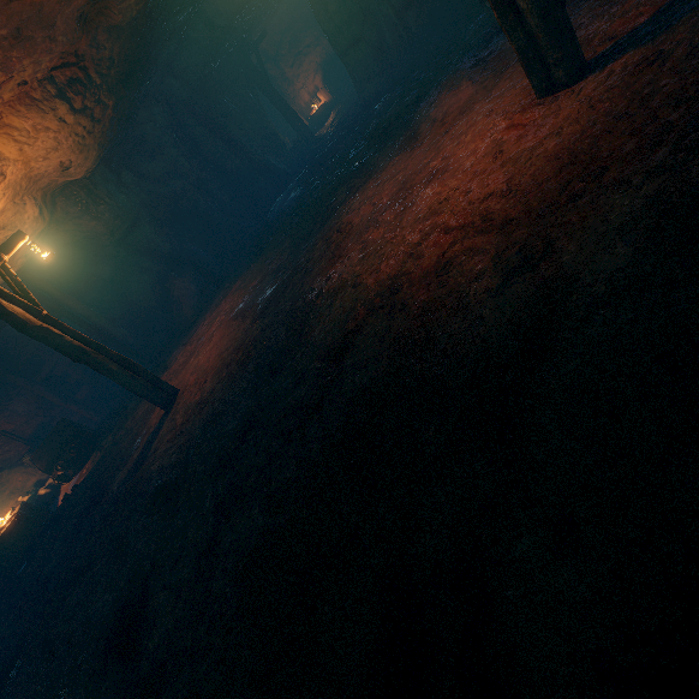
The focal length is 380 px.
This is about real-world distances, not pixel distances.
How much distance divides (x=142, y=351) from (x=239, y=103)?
10824 millimetres

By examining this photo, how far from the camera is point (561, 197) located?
3.51 metres

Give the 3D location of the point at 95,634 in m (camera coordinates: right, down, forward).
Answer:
(-3.17, 3.55, 4.65)

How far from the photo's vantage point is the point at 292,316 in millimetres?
6386

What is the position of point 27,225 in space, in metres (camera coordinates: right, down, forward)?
(-7.82, -3.00, 9.38)

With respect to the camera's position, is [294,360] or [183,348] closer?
[294,360]

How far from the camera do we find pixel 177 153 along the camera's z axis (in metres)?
13.9

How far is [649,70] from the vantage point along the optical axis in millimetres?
3720

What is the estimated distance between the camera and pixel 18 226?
9.20 metres

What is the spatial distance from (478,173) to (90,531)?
853cm

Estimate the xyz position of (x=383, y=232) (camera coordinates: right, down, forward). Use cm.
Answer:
(51, -175, 583)

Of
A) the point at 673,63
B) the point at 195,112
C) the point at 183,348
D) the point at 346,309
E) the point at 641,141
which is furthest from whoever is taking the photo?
the point at 195,112

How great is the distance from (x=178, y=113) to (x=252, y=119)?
11.3 feet

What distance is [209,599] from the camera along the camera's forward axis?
11.6ft

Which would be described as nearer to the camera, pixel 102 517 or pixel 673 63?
pixel 673 63

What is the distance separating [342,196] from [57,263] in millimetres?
10062

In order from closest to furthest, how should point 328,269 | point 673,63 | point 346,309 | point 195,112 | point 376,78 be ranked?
1. point 673,63
2. point 346,309
3. point 328,269
4. point 376,78
5. point 195,112

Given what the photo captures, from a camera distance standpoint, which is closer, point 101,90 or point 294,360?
point 294,360

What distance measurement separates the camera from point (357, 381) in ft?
13.0

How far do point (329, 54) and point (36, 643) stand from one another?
2446cm

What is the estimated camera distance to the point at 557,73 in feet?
15.0

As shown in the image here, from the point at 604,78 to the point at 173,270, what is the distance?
1293 centimetres

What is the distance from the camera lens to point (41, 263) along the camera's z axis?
12060 mm
